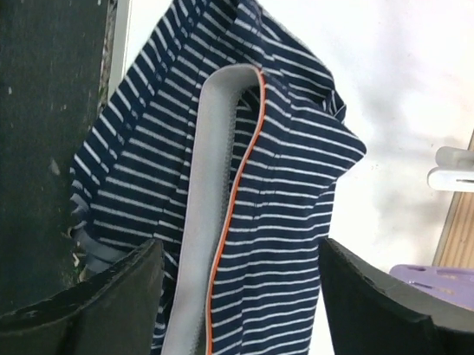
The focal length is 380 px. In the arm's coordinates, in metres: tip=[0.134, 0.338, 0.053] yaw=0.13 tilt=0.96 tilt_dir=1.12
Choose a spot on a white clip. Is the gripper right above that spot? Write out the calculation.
White clip: at (470, 171)
Spot straight below the gripper: (204, 234)
Offset right in the picture ≈ 0.136 m
Offset up in the picture ≈ 0.027 m
Picture right, in the arm's axes = (cos(yaw), sin(yaw)) = (cos(0.13), sin(0.13)) = (0.992, 0.130)
Picture up, in the arm's axes = (-sin(yaw), cos(yaw)) = (-0.130, 0.992)
Move = offset right × picture right + offset up × picture up = 0.136 × (0.992, 0.130) + 0.027 × (-0.130, 0.992) = (0.131, 0.044) m
New position = tip + move = (0.134, 0.338) + (0.131, 0.044) = (0.265, 0.382) m
Distance to move = √(0.131² + 0.044²) = 0.138 m
Lined up (within 0.02 m)? 0.138 ≥ 0.02, so no
